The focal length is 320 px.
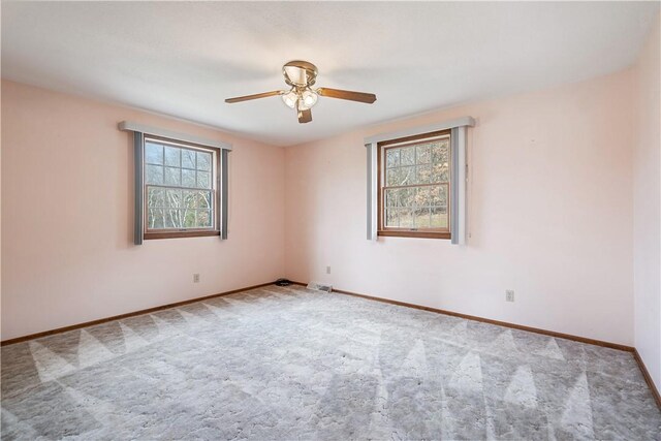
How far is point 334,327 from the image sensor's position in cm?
331

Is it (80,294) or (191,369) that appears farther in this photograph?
(80,294)

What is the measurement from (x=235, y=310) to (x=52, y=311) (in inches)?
70.5

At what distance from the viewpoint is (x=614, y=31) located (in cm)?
216

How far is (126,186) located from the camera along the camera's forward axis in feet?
12.0

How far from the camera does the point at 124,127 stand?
3549 millimetres

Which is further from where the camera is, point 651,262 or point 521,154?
point 521,154

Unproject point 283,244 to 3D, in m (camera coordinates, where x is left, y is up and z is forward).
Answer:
(0.84, -0.42, 5.62)

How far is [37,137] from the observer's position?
9.99ft

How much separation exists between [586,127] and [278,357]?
11.2 ft

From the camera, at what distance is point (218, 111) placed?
3.72 meters

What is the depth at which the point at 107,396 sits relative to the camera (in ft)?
6.71

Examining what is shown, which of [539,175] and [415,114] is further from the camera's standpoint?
[415,114]

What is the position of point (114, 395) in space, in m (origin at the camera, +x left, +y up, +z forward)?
(1.41, -1.14, 2.06)

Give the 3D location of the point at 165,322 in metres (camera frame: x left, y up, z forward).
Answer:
(1.80, -1.12, 3.45)

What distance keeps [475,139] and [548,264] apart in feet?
4.93

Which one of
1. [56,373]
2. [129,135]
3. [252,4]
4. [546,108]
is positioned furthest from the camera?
[129,135]

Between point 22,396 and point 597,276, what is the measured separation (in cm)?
452

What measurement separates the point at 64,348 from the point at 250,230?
2.70 m

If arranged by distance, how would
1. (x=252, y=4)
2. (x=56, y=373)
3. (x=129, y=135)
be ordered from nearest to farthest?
(x=252, y=4)
(x=56, y=373)
(x=129, y=135)

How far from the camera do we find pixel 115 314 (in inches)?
140

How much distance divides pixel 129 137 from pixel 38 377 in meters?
2.53

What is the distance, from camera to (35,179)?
3.04 meters
